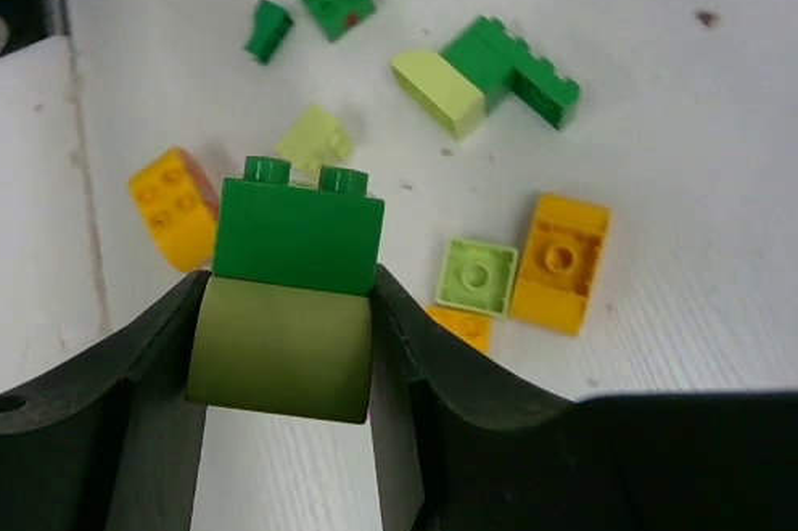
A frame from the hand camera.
Side to side, the width of the green brick at (282, 234) is about 1.9 cm.
The true length of the green brick at (282, 234), not its pixel size, is 3.2 cm.
The straight-line distance between the green brick at (282, 234) and the lime brick at (279, 348) is 2.4 cm.
